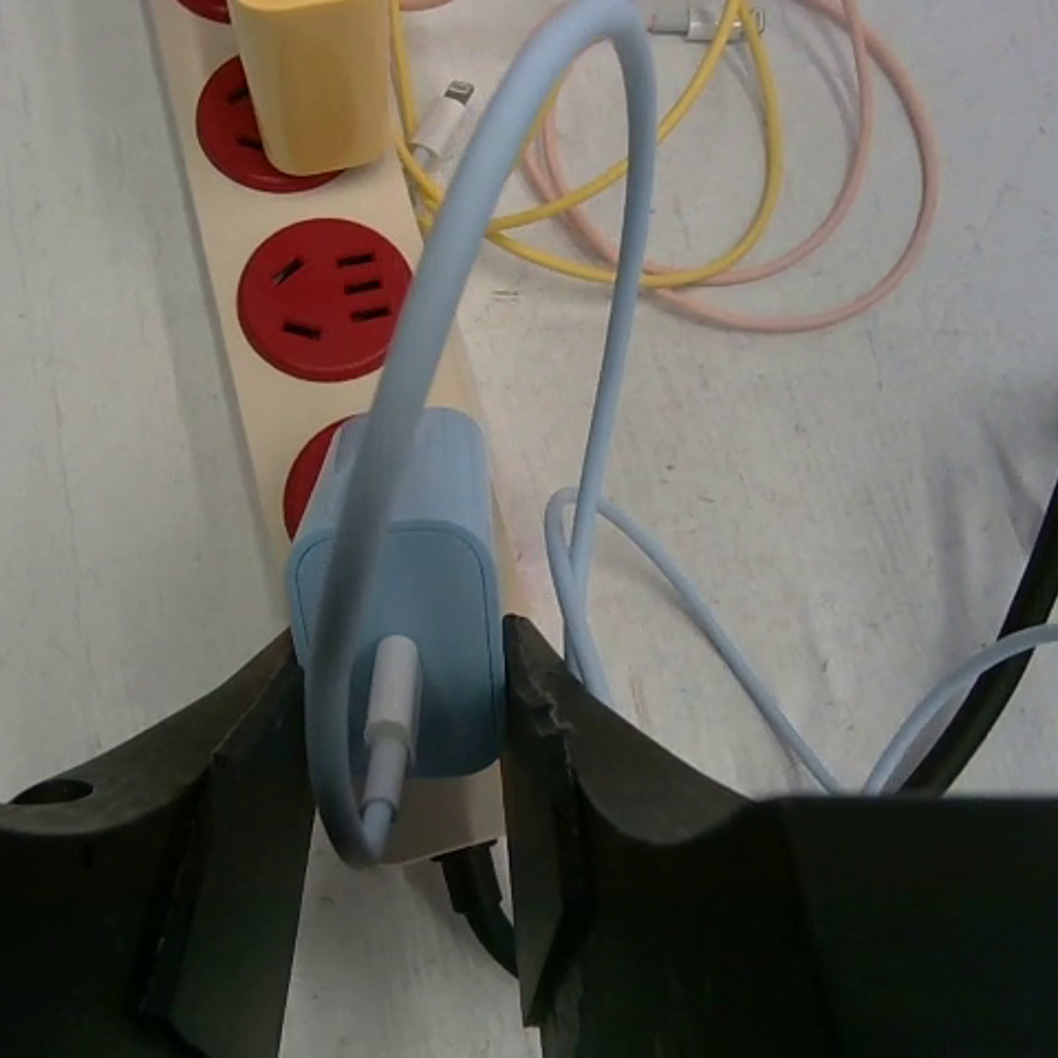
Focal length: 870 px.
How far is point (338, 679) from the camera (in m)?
0.115
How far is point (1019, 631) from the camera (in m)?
0.193
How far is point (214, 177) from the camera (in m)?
0.181
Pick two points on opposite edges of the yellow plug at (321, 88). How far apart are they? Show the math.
Real size ≈ 2.6 cm
Opposite edges: (250, 88), (389, 88)
Size in the image = 389 - 250 = 139 px
